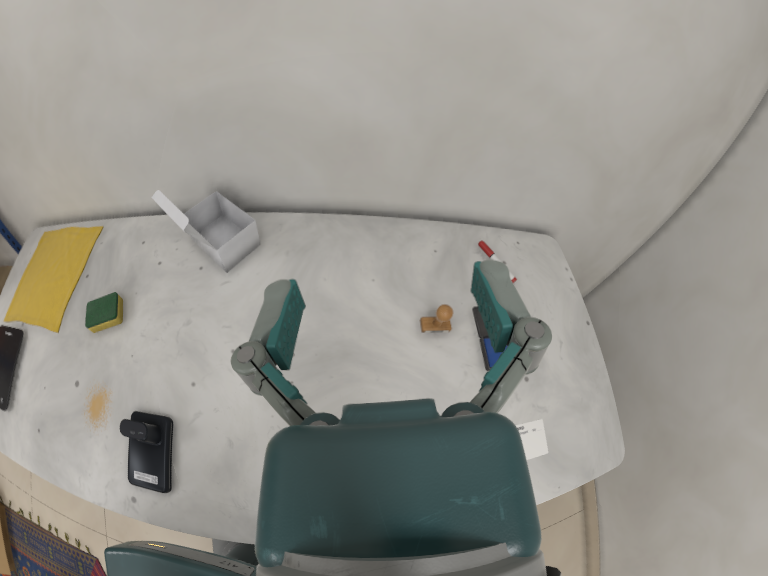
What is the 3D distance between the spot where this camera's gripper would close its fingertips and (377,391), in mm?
429

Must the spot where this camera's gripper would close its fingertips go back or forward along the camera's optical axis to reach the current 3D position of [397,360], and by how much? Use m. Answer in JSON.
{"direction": "forward", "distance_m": 0.425}

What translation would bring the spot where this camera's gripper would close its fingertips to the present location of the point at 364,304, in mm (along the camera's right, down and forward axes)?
(-39, 35, 475)

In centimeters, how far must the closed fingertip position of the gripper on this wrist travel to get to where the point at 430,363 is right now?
46.5

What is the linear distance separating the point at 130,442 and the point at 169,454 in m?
0.08

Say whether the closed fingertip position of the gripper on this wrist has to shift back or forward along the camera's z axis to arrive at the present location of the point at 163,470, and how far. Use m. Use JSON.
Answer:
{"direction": "forward", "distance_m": 0.215}

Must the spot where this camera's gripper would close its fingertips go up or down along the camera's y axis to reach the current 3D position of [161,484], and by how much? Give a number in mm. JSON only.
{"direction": "down", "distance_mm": 325}

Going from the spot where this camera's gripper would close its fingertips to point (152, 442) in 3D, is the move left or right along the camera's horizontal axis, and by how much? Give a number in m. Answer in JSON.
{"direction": "left", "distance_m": 0.387}

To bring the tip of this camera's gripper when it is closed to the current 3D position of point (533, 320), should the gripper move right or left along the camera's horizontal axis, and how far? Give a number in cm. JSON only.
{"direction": "right", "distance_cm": 4.7}

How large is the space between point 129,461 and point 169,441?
98 mm

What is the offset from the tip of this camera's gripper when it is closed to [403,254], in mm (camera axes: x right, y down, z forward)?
(44, -74, 561)

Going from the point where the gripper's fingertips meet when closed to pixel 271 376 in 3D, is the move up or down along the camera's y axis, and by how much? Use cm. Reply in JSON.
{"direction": "down", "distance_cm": 2.9}

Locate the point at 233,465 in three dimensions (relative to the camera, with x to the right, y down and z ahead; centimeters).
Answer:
(-24.7, 29.1, 39.0)

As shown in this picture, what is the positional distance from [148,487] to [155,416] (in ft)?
0.43

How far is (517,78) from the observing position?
17.16 inches

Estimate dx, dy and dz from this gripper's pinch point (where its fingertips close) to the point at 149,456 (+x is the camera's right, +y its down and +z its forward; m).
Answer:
(-0.396, 0.286, 0.219)

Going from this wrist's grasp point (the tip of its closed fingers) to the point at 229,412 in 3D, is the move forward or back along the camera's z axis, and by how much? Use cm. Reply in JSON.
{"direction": "forward", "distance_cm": 31.5}

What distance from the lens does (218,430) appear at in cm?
41.5

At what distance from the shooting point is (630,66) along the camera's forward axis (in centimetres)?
35.7

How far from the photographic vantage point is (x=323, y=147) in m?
0.56
